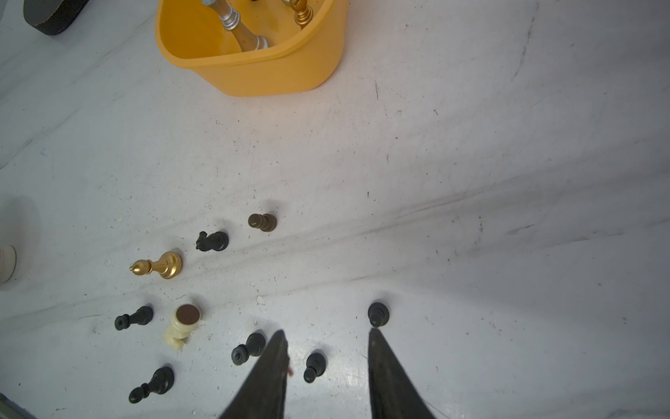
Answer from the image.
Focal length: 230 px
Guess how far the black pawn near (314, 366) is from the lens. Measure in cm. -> 17.7 centimeters
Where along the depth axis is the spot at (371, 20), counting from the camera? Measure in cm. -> 21.7 centimeters
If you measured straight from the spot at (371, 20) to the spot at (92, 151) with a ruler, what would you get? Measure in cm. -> 37.1 centimeters
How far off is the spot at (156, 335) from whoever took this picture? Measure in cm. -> 23.6 centimeters
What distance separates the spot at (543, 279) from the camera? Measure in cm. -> 15.4 centimeters
